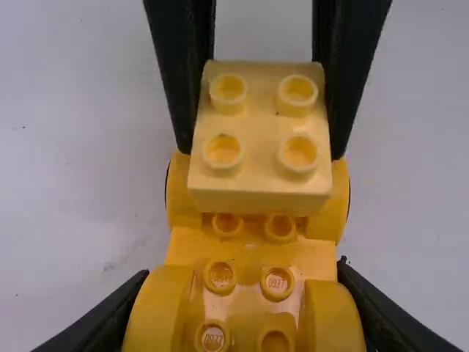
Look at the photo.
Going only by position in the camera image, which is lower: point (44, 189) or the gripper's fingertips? The gripper's fingertips.
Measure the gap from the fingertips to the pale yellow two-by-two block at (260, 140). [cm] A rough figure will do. About 5cm.
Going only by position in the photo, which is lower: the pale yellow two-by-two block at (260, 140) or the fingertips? The fingertips.
